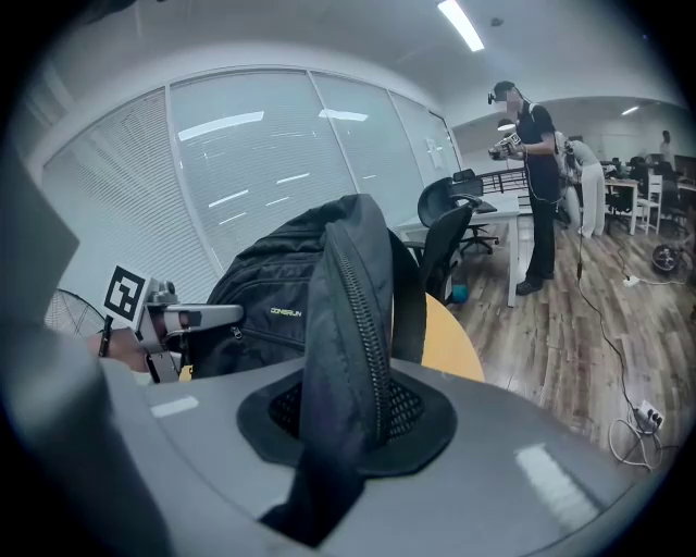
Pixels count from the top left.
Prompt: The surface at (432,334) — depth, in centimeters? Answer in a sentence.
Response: In this image, the depth of the surface at (432,334) is roughly 28.8cm.

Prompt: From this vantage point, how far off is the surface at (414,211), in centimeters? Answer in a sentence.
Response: The distance from the camera to the surface at (414,211) is 169.3cm.

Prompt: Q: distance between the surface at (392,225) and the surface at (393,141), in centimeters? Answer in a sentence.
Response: The straight-line distance between the surface at (392,225) and the surface at (393,141) is 95.8cm.

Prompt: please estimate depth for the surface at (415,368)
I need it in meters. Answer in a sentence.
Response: The surface at (415,368) lies at roughly 0.078m from the camera.

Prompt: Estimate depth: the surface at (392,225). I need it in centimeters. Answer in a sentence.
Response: The z-distance from the camera to the surface at (392,225) is 148.3cm.

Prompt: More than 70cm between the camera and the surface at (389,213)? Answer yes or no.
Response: yes

